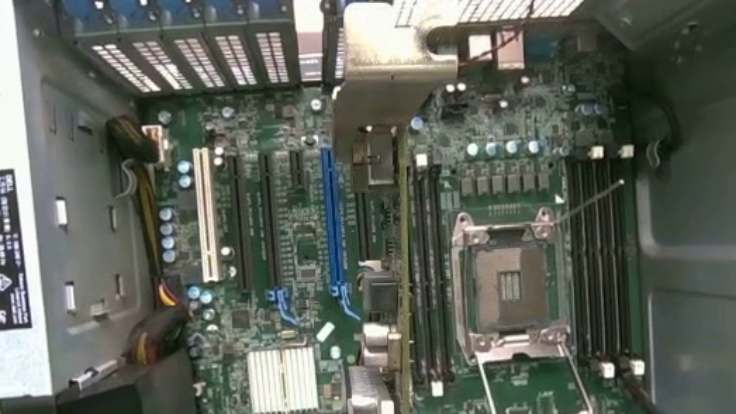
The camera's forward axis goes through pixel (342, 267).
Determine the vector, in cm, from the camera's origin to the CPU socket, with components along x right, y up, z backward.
(11.3, -2.6, -37.3)
